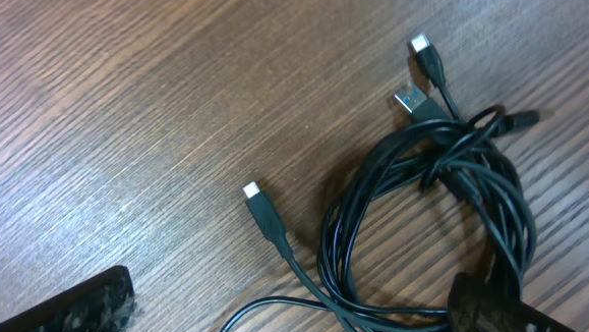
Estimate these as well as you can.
[request] How far does the camera sit from point x=406, y=91?
[a] 8 cm
[b] 17 cm
[reply] b
[request] Point x=414, y=38 is how far from the camera?
[a] 18 cm
[b] 9 cm
[reply] a
[request] I want to know how far point x=4, y=115 is from the camera.
[a] 29 cm
[b] 17 cm
[c] 90 cm
[d] 51 cm
[reply] b
